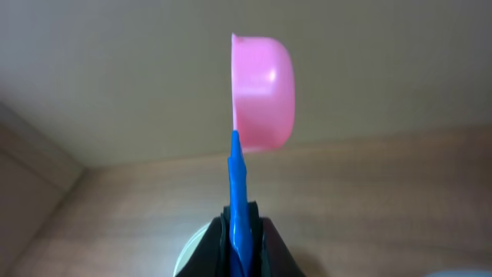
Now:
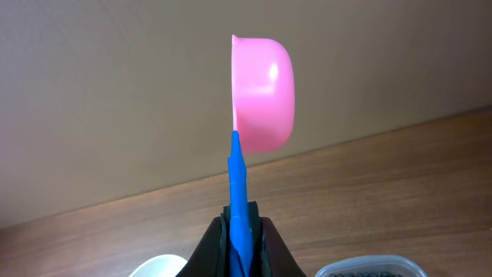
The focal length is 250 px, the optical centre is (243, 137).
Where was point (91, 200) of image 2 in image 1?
[163, 153]
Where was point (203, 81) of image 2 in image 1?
[300, 29]
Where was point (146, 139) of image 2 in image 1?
[224, 95]
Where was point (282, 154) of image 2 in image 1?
[374, 130]
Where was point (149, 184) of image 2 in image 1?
[219, 145]
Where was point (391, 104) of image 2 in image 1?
out of view
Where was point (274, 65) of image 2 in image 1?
moved
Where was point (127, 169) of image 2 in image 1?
[201, 126]
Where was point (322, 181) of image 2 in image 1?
[427, 169]
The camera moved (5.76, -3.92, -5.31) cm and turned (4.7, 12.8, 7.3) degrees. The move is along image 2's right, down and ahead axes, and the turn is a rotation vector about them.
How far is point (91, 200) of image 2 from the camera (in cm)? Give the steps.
Match in image 1: (163, 153)
Lens distortion: small
Without the rotation = (163, 153) rotated by (-4.7, -12.8, -7.3) degrees = (99, 192)
Shift in x = 99 - 91 = 8 px, too small to triangulate
Depth: about 75.5 cm
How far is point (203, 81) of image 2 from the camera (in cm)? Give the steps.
Match in image 1: (300, 29)
Lens distortion: small
Without the rotation = (300, 29) rotated by (-4.7, -12.8, -7.3) degrees = (230, 52)
Shift in y = 52 - 81 = -29 px
Pixels from centre = 52 - 137 = -85 px
Depth = (focal length * move down - pixels from centre * move ahead) / shift = (250 * (-3.92) - (-85) * (-5.31)) / (-29) = (-980 - 451.35) / (-29) = -1431.35 / (-29) = 49.4 cm
